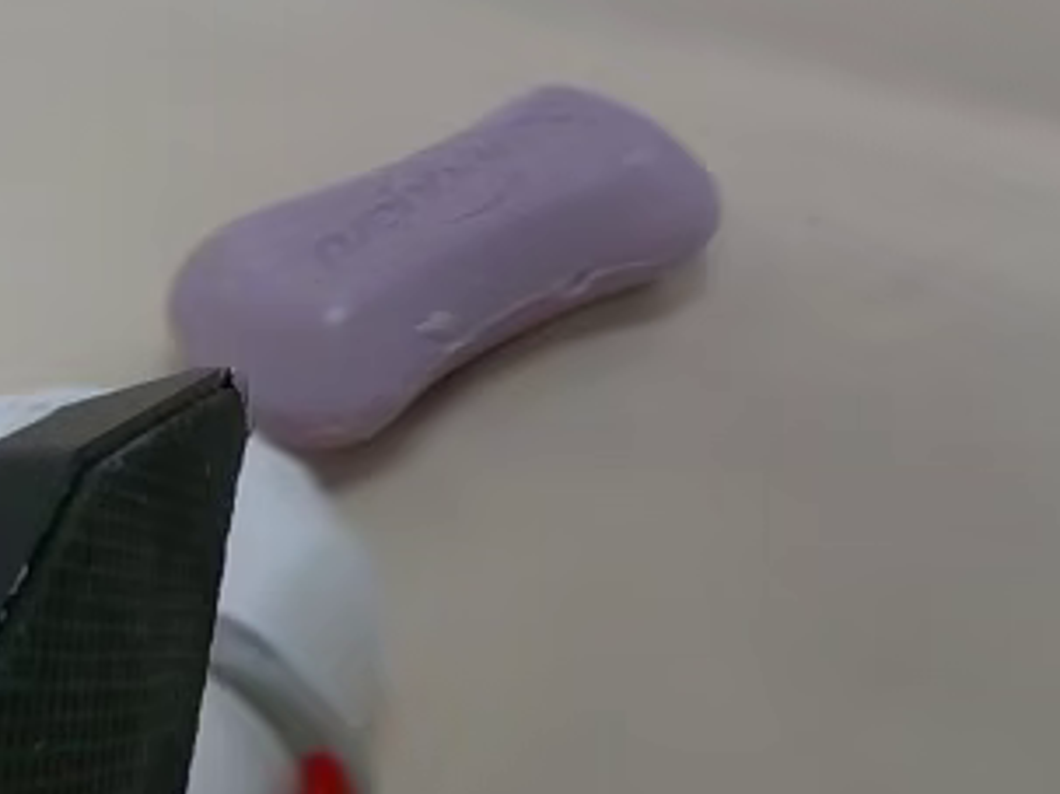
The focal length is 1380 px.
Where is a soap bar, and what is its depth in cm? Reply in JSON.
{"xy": [358, 288], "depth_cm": 19.3}
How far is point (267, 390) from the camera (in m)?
0.19
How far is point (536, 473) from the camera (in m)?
0.19
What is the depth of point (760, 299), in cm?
21.5
